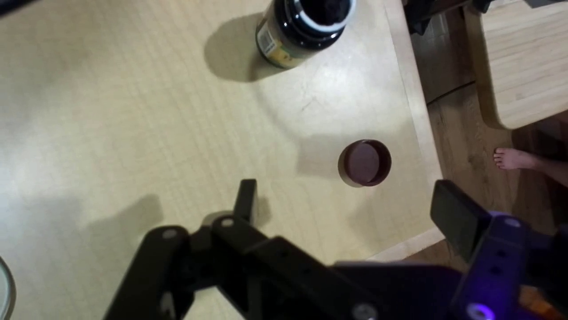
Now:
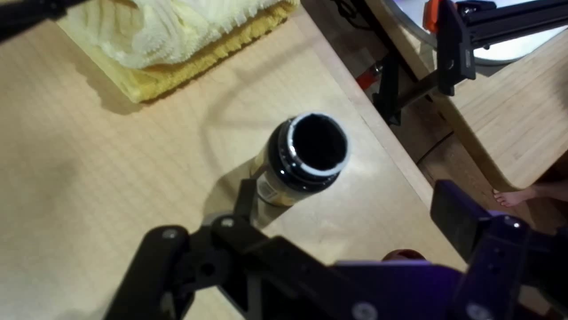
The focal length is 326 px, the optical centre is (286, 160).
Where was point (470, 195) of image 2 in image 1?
[471, 147]
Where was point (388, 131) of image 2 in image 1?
[405, 30]
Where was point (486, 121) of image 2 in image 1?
[507, 53]
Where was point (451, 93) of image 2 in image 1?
[484, 10]
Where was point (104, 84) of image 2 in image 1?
out of view
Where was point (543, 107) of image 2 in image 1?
out of view
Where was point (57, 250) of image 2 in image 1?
[67, 37]
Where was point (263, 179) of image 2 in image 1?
[265, 27]
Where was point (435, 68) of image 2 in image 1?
out of view
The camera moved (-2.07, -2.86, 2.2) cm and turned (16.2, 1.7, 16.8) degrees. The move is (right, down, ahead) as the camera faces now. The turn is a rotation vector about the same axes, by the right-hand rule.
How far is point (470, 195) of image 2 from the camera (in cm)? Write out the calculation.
Match in image 1: (471, 147)
Lens distortion: small
Without the rotation = (471, 147) rotated by (-16.2, -1.7, -16.8) degrees = (461, 187)
Parallax in x = 461 - 470 = -9 px, too small to triangulate
Depth by eye: about 121.3 cm
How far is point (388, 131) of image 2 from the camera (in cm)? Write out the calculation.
Match in image 1: (405, 30)
Lens distortion: small
Without the rotation = (405, 30) rotated by (-16.2, -1.7, -16.8) degrees = (359, 104)
Parallax in x = 359 - 388 = -29 px
Pixels from centre = 359 - 286 = 73 px
Depth = (focal length * move right - pixels from centre * move ahead) / parallax = (326 * (-2.07) - 73 * 2.2) / (-29) = (-674.82 - 160.6) / (-29) = -835.42 / (-29) = 28.8 cm
